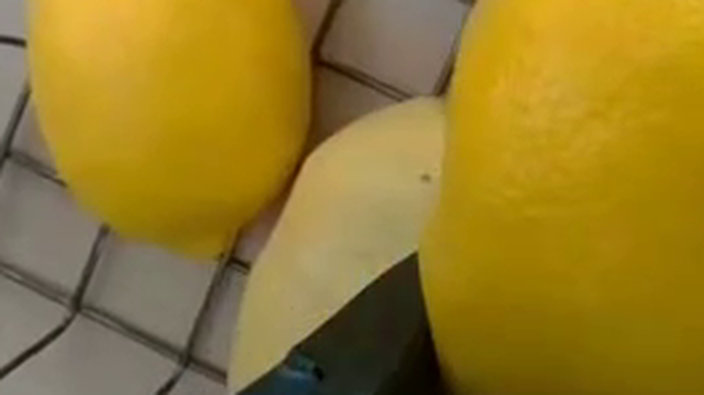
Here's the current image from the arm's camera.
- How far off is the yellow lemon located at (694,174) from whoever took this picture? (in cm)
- Close to 7 cm.
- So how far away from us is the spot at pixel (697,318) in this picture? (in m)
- Roughly 0.07 m from the viewpoint.
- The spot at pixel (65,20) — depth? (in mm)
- Looks like 162 mm.
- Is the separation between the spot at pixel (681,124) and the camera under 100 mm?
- yes
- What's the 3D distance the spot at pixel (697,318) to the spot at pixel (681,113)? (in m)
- Around 0.02 m, point to point.
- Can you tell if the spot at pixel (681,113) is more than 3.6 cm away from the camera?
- yes
